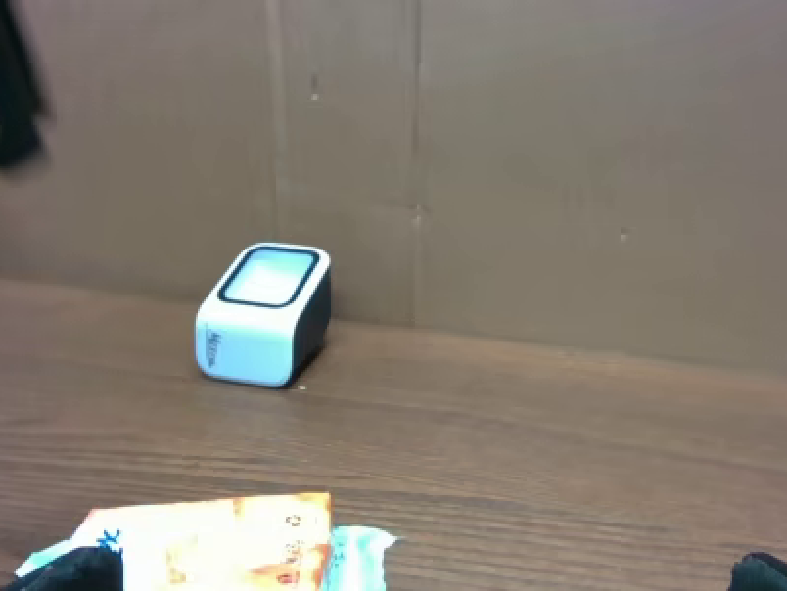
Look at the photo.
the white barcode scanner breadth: 10.9 cm.
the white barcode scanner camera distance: 52.2 cm.
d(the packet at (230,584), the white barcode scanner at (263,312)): 37.9 cm.
